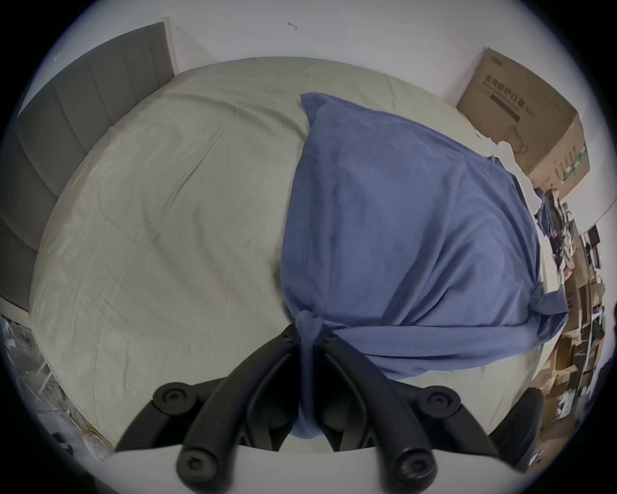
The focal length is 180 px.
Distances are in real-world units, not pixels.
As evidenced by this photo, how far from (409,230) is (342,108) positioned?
0.234 meters

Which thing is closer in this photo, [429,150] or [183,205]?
[183,205]

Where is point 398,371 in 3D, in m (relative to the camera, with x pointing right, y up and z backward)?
(0.075, -0.103, -0.118)

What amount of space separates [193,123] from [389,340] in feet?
1.267

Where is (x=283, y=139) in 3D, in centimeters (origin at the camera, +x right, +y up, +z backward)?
(-3.2, 13.4, -20.0)

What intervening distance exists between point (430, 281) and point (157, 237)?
0.879 ft

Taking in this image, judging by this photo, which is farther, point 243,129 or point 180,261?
point 243,129

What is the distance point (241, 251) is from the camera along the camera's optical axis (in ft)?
0.464

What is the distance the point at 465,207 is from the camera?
0.203 meters

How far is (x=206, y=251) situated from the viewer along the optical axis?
13.8 centimetres

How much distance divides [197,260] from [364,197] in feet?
0.547

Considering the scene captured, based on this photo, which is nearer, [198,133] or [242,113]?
[198,133]

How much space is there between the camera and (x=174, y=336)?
108 millimetres

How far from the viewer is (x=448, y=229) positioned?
7.11 inches

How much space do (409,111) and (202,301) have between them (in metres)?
0.524

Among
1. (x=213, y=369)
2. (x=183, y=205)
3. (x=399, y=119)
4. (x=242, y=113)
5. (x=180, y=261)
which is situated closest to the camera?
(x=213, y=369)

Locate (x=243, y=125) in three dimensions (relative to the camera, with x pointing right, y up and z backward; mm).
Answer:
(-92, 172, -210)

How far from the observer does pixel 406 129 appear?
253 mm

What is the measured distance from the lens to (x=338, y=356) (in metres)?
0.067

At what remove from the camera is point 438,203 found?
0.196 m

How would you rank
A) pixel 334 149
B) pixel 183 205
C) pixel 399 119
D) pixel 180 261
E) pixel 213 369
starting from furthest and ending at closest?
pixel 399 119
pixel 334 149
pixel 183 205
pixel 180 261
pixel 213 369

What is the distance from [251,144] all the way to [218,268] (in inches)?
6.02

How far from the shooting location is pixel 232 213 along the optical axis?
154mm
